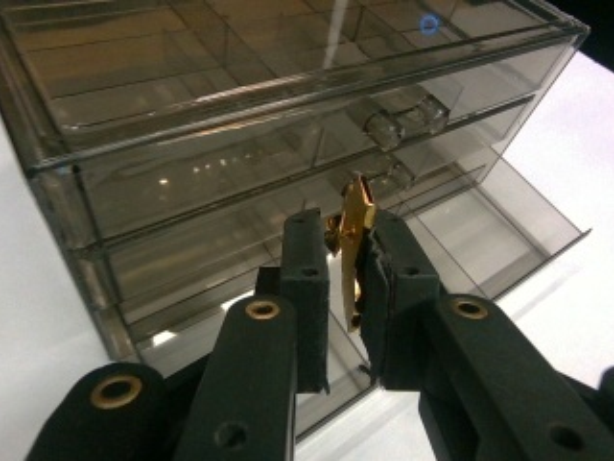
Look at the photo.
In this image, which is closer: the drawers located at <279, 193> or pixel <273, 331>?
pixel <273, 331>

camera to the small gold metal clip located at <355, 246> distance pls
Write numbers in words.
four inches

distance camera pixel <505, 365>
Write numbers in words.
two inches

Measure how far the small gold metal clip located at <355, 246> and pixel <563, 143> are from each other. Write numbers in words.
twelve inches

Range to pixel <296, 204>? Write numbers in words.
six inches

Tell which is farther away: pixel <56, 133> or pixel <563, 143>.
pixel <563, 143>

